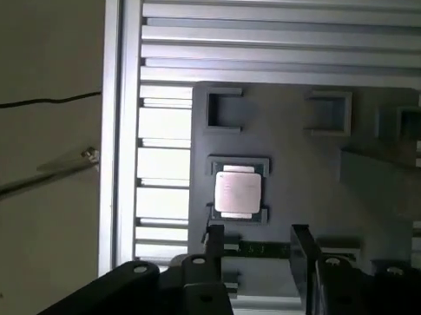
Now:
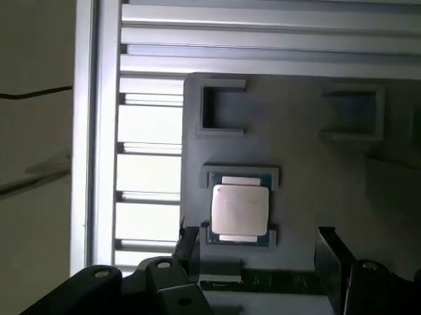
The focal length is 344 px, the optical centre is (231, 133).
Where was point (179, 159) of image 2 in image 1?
[188, 151]
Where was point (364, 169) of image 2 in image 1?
[339, 160]
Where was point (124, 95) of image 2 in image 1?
[143, 99]
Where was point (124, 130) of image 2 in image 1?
[143, 128]
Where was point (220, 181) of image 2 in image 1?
[221, 169]
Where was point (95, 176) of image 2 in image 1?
[120, 166]
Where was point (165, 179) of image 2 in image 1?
[176, 167]
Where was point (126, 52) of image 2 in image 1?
[145, 64]
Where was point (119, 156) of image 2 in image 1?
[139, 149]
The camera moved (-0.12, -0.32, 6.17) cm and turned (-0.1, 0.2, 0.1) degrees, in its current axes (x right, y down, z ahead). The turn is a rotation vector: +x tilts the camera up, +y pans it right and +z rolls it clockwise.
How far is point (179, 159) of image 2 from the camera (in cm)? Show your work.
Match in image 1: (188, 151)
Lens distortion: small
Corrected for the turn = (188, 151) rotated by (0.1, -0.2, -0.1) degrees = (187, 150)
Parallax in y = 150 - 159 = -9 px, too small to triangulate
Estimated depth: about 27.6 cm
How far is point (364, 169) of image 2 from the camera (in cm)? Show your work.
Match in image 1: (339, 160)
Lens distortion: small
Corrected for the turn = (339, 160) rotated by (0.1, -0.2, -0.1) degrees = (338, 159)
Parallax in x = 338 - 364 = -26 px
Pixels from centre = 338 - 231 = 107 px
Depth = (focal length * move right - pixels from centre * move ahead) / parallax = (344 * (-0.12) - 107 * 6.17) / (-26) = (-41.28 - 660.19) / (-26) = -701.47 / (-26) = 27.0 cm
